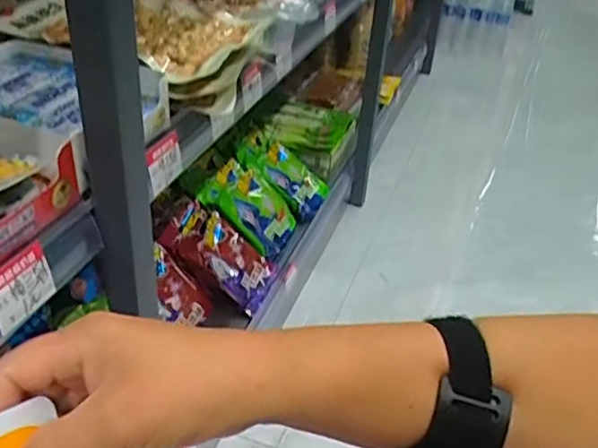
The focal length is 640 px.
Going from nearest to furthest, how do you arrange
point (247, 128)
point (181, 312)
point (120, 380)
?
point (120, 380), point (181, 312), point (247, 128)

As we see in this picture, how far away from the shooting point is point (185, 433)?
272 mm

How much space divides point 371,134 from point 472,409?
40.92 inches

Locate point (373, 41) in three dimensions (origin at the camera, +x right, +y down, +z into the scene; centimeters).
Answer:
(13.4, -32.8, 114.3)

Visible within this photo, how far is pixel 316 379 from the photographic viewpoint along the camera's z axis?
0.944 feet

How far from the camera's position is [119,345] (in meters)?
0.281

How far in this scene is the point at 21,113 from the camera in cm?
46.9

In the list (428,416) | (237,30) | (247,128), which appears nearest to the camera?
(428,416)

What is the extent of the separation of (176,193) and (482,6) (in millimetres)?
1145

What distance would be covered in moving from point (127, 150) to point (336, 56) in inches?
46.27

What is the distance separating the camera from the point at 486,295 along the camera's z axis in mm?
1196

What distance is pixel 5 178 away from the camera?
391mm

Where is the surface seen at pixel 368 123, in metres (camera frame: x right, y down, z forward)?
(0.139, -0.203, 1.278)

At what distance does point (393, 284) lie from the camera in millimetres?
1215

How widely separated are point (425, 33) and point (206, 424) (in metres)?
1.640

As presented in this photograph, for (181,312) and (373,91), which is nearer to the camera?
(181,312)

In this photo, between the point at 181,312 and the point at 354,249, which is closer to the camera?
the point at 181,312

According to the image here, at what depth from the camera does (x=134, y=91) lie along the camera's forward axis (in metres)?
0.416

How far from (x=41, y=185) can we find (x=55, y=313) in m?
0.266

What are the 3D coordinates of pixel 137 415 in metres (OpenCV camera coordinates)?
(-0.068, 0.080, 0.267)

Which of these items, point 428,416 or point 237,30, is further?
point 237,30

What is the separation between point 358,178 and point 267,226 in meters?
0.339

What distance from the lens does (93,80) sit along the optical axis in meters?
0.398
